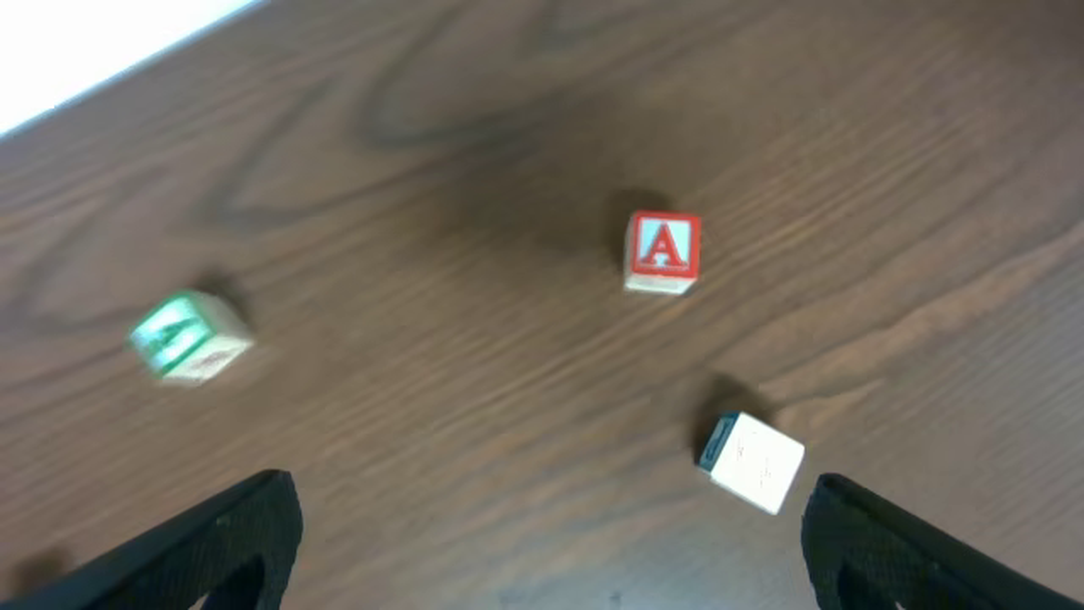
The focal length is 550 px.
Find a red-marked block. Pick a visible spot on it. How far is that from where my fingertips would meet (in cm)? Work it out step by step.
Where the fingertips would meet: pixel (540, 500), depth ~ 9.5 cm
Red-marked block: pixel (664, 234), depth ~ 24.7 cm
Ahead = object depth - fingertip depth = 24.7 - 9.5 = 15.2 cm
Right of the fingertips ~ 5.4 cm
Down from the fingertips ~ -6.5 cm
Distance = sqrt(ahead**2 + right**2 + down**2) = sqrt(15.2**2 + 5.4**2 + (-6.5)**2) = 17.4 cm
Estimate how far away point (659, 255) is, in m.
0.245
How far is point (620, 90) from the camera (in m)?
0.294
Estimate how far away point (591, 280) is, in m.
0.276
